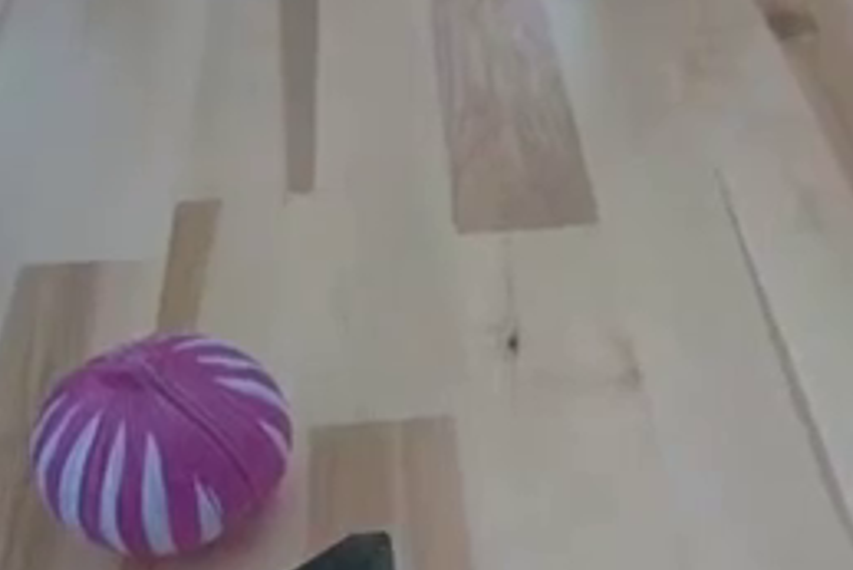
how far away is the purple ball from the camera in this shot
A. 11 centimeters
B. 5 centimeters
C. 23 centimeters
D. 48 centimeters

C

Is the purple ball's width under 4 centimeters?
A. Yes
B. No

B

